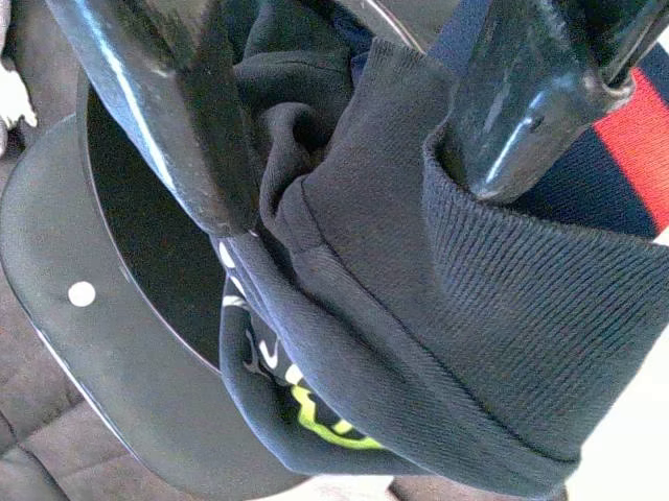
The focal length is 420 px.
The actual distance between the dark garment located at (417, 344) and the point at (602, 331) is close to 37 mm.
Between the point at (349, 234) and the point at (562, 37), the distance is 62 mm.
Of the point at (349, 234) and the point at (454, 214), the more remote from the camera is the point at (349, 234).
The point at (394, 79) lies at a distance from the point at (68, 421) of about 1015 mm.
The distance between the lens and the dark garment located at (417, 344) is 98 mm.
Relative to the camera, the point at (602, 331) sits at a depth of 81 mm.
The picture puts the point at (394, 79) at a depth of 110 mm.
